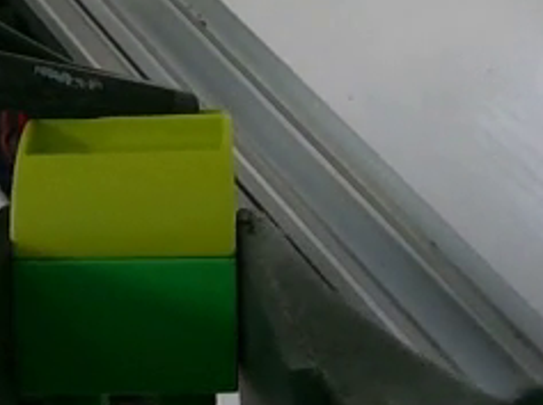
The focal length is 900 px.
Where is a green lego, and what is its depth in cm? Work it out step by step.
Pixel: (124, 321)
Endpoints: (124, 261), (127, 394)
Apparent size = √((127 − 124)² + (394 − 261)²) = 133 px
Actual size ≈ 1.9 cm
Depth = focal length × actual size / apparent size = 900 × 1.9 / 133 = 12.9 cm
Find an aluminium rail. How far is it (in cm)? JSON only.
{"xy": [331, 188], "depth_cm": 34.4}
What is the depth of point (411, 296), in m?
0.32
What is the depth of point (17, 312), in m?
0.13
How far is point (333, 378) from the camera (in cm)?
7.8
